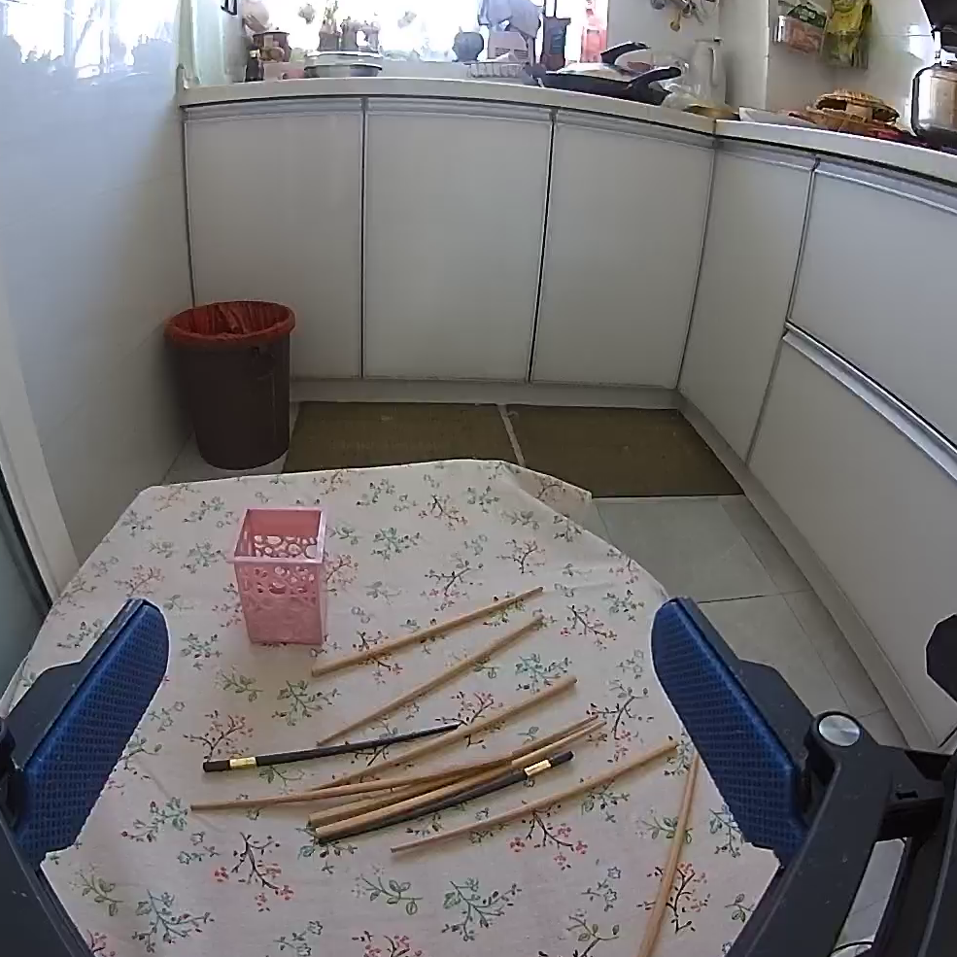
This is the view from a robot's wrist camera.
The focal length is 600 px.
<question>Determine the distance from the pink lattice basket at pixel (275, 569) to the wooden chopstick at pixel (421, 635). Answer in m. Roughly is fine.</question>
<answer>0.15m.</answer>
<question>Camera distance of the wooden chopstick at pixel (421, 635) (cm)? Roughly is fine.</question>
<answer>52cm.</answer>
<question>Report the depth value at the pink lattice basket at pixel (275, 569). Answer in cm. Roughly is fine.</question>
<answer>47cm.</answer>
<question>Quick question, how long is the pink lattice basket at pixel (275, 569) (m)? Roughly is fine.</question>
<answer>0.12m.</answer>
